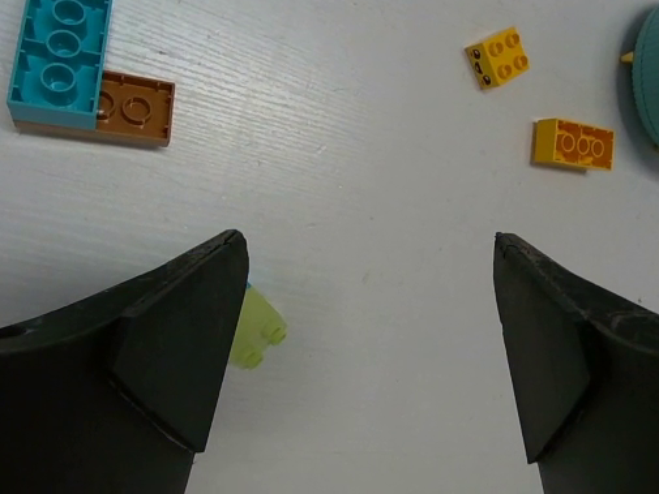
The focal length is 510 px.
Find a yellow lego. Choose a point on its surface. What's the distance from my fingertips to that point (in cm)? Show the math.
Where the fingertips would meet: pixel (368, 243), depth ≈ 14.9 cm
Yellow lego: pixel (499, 60), depth ≈ 34.3 cm
Ahead = object depth − fingertip depth = 34.3 − 14.9 = 19.4 cm
Right of the fingertips ≈ 8.1 cm
Down from the fingertips ≈ -10.1 cm
Straight-line distance = √(ahead² + right² + down²) = √(19.4² + 8.1² + (-10.1)²) = 23.3 cm
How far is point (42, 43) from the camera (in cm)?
21.4
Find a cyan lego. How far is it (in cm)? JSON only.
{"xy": [59, 63], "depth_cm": 21.3}
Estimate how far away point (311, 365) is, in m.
0.305
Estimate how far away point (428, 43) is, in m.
0.339
